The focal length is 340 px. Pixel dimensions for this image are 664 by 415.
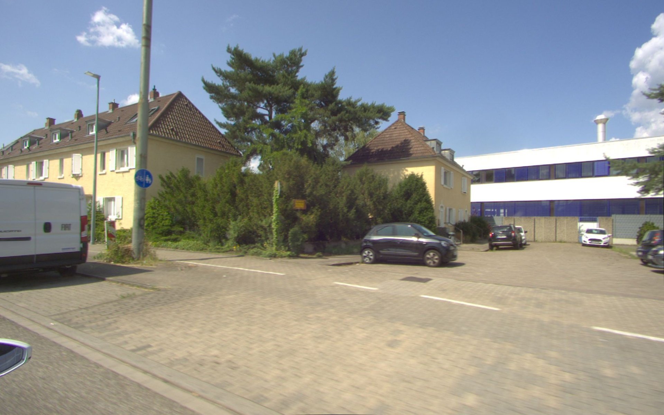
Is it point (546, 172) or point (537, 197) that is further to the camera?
point (546, 172)

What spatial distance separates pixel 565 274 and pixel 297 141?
1521cm

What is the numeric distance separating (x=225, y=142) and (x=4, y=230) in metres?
19.4

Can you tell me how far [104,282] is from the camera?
7539 mm

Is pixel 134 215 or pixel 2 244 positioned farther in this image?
pixel 134 215

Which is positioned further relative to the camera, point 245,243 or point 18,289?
point 245,243

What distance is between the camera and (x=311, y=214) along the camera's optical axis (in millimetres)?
14711

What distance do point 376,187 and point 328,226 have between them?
503cm

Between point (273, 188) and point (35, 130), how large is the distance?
36862mm

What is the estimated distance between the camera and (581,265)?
1311cm

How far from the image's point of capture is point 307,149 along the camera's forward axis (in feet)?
71.9

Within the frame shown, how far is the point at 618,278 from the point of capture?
31.5 ft

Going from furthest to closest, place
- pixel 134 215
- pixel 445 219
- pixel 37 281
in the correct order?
1. pixel 445 219
2. pixel 134 215
3. pixel 37 281

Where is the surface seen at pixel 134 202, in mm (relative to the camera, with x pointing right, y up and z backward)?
(-11850, 658, -20328)

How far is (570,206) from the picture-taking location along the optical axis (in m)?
37.0

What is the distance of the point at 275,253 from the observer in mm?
12259

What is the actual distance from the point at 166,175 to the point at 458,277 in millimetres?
15500

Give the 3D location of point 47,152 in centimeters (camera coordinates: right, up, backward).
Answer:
(-2174, 448, -2590)

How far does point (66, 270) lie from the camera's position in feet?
27.8

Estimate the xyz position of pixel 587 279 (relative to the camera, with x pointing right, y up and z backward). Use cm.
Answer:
(705, -175, -939)

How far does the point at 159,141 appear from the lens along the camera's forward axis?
20.6 metres

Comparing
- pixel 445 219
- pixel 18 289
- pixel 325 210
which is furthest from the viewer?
pixel 445 219

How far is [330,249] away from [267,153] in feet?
26.4
